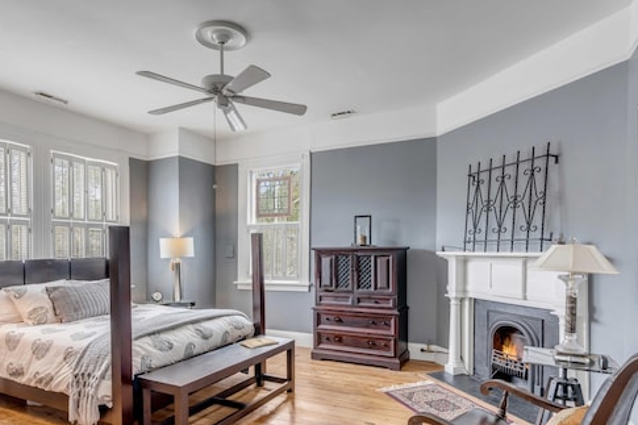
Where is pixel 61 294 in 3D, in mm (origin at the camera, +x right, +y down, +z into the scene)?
(-2308, 732, 3627)

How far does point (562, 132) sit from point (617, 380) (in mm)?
2625

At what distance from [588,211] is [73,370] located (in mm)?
3888

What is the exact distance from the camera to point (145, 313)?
3.84m

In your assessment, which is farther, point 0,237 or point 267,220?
point 267,220

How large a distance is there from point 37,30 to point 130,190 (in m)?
2.70

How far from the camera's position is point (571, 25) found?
317cm

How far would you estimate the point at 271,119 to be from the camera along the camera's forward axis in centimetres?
528

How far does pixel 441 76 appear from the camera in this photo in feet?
13.3

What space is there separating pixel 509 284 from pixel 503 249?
1.16 feet

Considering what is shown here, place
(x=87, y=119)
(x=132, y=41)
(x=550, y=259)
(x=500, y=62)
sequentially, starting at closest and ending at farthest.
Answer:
(x=550, y=259) → (x=132, y=41) → (x=500, y=62) → (x=87, y=119)

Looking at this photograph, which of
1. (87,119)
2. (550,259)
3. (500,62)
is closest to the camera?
(550,259)

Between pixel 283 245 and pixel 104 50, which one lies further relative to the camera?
pixel 283 245

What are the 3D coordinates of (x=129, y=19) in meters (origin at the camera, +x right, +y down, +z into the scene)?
(-1.30, -1.31, 2.89)

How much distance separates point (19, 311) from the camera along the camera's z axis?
3.52m

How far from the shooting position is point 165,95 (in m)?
4.38

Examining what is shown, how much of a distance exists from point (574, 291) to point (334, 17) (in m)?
2.41

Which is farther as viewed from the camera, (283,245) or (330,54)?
(283,245)

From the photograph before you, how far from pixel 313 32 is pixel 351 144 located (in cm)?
222

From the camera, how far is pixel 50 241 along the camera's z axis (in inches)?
176

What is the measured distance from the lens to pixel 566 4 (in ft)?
9.51

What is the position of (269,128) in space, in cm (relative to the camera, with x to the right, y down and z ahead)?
(-68, -113, 570)

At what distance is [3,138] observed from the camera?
4092mm
